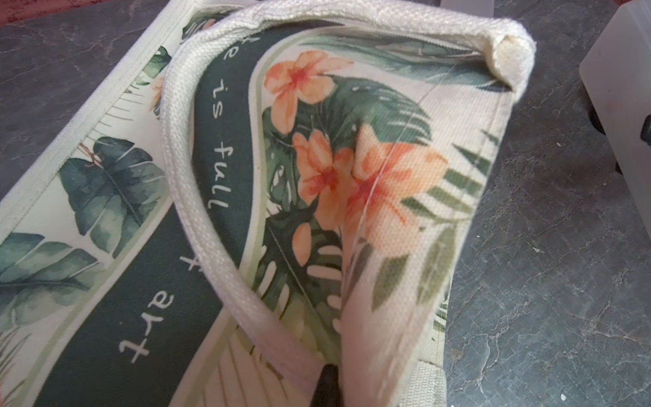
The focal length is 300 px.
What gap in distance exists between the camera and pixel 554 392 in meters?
0.254

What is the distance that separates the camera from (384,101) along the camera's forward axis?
0.346ft

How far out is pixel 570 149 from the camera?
350 mm

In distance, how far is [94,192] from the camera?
0.244 metres

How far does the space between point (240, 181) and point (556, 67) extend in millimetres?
475

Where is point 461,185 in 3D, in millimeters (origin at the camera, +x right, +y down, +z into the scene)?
(38, -5, 82)

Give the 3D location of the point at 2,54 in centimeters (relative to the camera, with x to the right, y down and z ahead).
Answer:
(-38.7, -16.9, 40.5)

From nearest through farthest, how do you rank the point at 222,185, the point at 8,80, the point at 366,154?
the point at 366,154
the point at 222,185
the point at 8,80

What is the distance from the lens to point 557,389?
10.01 inches

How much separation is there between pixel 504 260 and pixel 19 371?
379 millimetres

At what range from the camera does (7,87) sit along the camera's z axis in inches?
15.19

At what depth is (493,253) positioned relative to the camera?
30.3 centimetres

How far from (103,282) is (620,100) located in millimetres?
377

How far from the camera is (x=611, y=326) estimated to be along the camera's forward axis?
0.273 m

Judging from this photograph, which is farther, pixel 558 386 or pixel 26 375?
pixel 558 386

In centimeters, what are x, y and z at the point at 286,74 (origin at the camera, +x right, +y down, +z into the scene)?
(-1.7, -5.6, 14.4)

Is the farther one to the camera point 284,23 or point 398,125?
point 284,23

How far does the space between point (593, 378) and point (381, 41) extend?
334 mm

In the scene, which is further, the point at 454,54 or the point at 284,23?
the point at 284,23

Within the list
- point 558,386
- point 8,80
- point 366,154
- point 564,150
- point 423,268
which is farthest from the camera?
point 8,80

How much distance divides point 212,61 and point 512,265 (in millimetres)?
313

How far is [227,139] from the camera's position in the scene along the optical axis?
15.8 centimetres

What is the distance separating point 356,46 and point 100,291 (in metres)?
0.202
